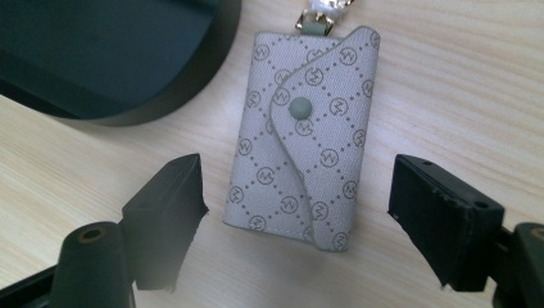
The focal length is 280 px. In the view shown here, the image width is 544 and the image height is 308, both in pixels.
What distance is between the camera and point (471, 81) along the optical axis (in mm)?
145

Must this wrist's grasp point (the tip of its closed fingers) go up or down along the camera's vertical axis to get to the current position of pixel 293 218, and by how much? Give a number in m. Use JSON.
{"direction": "down", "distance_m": 0.025}

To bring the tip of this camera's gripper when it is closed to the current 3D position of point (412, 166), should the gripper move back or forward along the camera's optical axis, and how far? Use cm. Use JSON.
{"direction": "back", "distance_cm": 2.5}

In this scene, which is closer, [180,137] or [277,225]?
[277,225]

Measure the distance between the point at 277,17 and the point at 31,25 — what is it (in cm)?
15.9

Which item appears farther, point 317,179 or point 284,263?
point 284,263

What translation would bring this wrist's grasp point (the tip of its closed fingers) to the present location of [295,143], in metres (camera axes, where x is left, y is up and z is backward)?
(-0.002, 0.011, -0.014)

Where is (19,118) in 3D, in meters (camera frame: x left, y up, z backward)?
(0.162, 0.022, -0.178)

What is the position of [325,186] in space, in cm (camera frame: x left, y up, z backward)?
(-2.4, -1.5, -12.5)

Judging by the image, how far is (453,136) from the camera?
5.69 inches

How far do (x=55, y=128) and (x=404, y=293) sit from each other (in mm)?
226

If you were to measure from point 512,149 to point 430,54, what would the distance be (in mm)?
64

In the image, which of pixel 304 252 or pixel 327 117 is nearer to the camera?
pixel 327 117

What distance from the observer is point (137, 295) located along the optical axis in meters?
0.163

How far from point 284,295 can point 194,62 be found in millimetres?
131

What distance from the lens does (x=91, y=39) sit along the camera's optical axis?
172 mm

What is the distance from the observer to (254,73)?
13.9 cm

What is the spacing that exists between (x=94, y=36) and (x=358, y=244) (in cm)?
19.9

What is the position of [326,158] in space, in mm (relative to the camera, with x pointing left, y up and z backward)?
(-25, -2, -126)

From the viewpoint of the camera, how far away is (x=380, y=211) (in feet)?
0.485

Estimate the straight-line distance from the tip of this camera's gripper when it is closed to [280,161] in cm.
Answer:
2.2

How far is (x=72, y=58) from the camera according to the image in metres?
0.173

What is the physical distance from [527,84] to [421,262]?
10.6 cm

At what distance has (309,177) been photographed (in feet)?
0.410

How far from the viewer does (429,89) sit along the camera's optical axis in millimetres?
147
